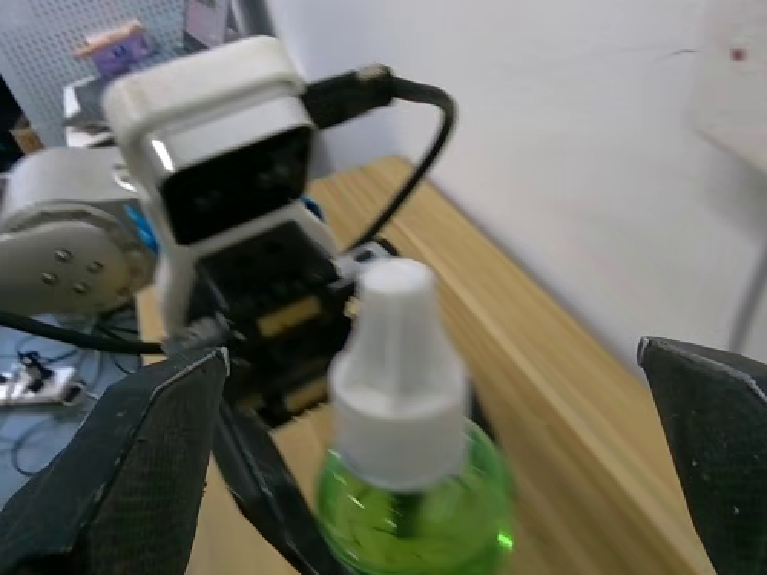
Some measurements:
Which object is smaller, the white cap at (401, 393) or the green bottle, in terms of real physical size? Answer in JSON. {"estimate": "white cap"}
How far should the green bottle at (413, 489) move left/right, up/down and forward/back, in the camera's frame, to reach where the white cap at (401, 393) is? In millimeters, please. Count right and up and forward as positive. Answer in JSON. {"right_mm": -3, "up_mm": 21, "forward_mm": -13}
